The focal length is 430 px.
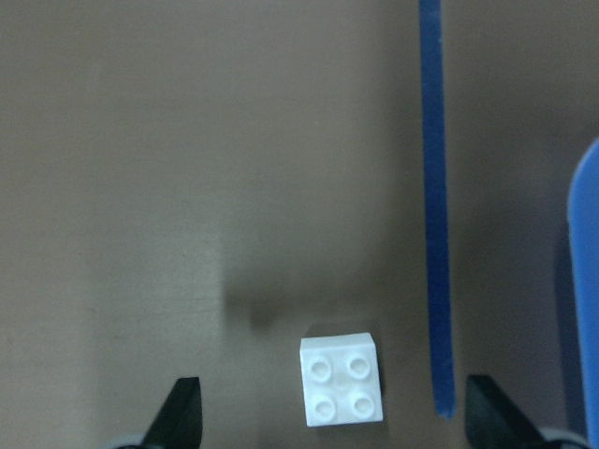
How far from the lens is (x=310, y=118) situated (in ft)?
0.632

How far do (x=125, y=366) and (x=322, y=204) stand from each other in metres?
0.115

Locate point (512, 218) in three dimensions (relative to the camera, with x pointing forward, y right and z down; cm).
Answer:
(19.0, 9.2, -0.3)

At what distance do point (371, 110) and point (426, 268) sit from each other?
0.243 ft

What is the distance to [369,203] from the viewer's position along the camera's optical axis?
0.631ft

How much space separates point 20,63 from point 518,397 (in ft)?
0.880

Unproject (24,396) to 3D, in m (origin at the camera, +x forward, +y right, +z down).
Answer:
(0.198, -0.127, 0.078)

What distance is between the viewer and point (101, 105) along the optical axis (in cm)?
19.5

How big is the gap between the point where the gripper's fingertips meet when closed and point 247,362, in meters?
0.051

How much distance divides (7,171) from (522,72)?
0.770 ft

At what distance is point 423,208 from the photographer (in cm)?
19.1

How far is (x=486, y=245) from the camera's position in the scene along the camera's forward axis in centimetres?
19.0

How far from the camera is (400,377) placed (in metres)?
0.193

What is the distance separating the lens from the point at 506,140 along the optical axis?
0.190 m

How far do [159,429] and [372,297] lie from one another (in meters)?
0.108

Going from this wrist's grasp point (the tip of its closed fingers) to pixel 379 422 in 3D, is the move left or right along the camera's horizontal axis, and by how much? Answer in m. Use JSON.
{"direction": "right", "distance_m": 0.022}

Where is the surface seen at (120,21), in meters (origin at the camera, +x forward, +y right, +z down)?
(0.195, -0.082, -0.092)

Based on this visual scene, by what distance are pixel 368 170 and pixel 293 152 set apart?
34 mm

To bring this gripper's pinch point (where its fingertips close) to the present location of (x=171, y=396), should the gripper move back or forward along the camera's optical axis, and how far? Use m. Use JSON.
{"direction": "back", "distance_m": 0.030}

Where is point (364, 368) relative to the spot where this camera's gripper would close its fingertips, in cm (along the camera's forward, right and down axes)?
(2.1, 1.4, 0.2)

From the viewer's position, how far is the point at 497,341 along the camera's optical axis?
0.191 m

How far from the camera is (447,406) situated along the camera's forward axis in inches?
7.57
